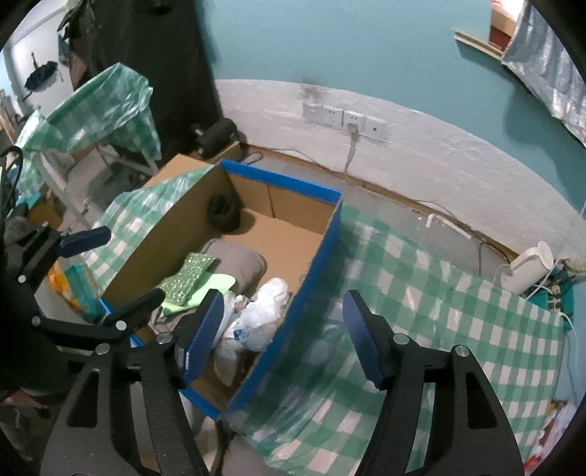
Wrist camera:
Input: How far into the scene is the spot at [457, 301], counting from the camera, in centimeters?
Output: about 28.4 cm
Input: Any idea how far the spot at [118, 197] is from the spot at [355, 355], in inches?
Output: about 24.4 in
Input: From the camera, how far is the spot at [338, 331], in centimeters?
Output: about 27.8 cm
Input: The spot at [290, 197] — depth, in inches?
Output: about 13.8 in
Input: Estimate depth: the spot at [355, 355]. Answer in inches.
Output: about 10.2 in
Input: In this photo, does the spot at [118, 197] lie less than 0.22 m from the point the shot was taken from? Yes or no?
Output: no
